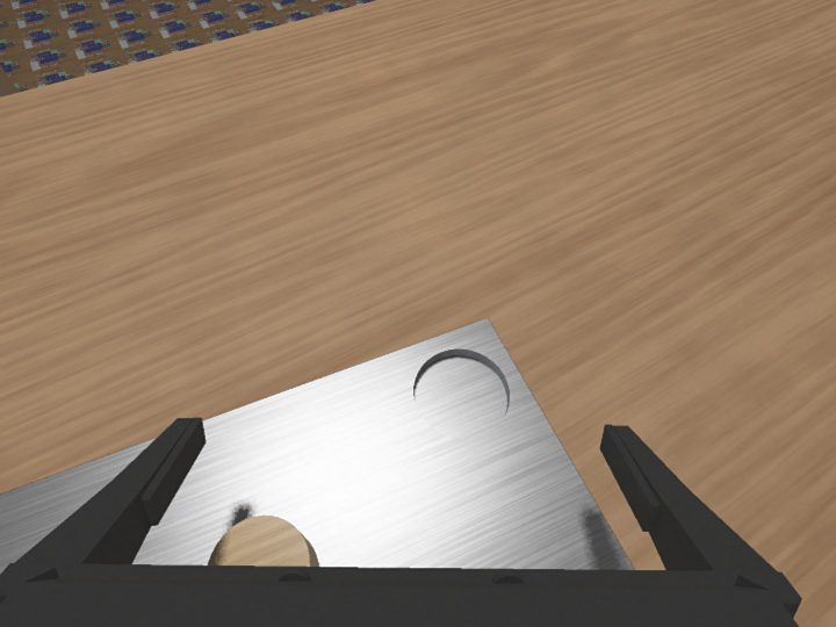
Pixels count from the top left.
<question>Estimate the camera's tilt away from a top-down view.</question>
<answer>about 32°</answer>
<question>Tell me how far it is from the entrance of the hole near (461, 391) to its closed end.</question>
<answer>about 0.2 inches</answer>
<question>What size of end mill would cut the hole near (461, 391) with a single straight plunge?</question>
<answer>about 1.4 inches</answer>
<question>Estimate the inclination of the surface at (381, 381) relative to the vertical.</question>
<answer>about 90°</answer>
